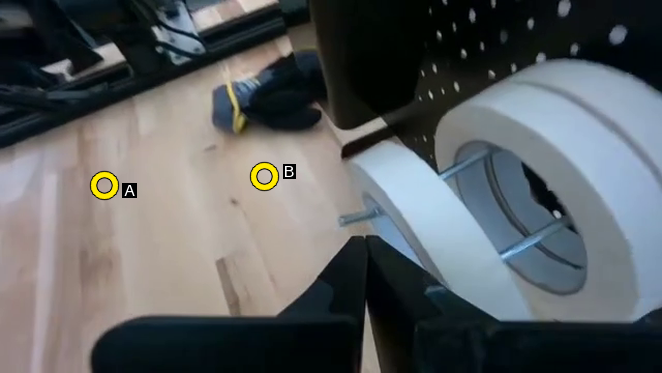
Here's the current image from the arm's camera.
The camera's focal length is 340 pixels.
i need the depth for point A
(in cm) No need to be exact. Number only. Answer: 41
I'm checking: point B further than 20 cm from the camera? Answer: Yes.
